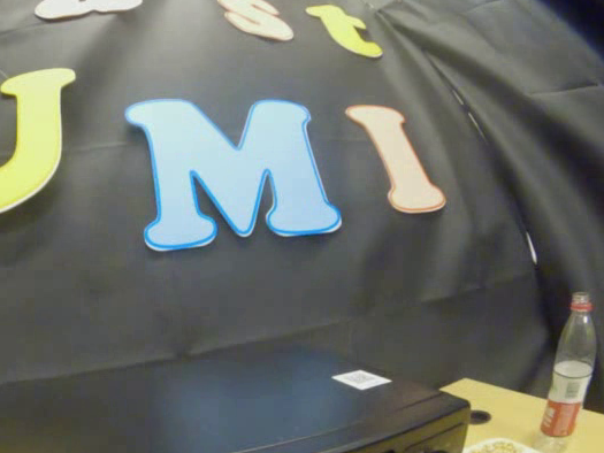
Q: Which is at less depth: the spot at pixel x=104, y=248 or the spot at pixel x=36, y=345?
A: The spot at pixel x=36, y=345.
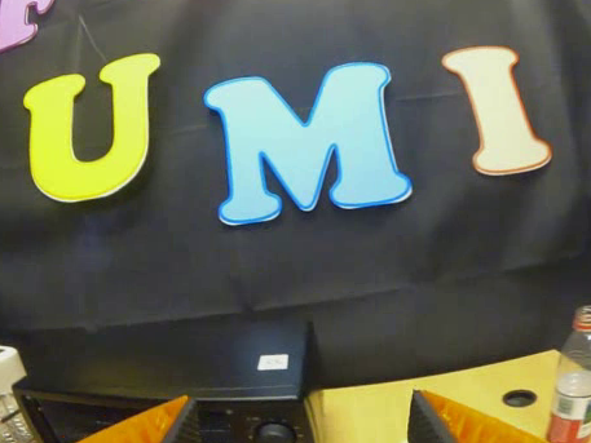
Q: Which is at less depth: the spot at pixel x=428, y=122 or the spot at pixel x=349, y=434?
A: The spot at pixel x=349, y=434.
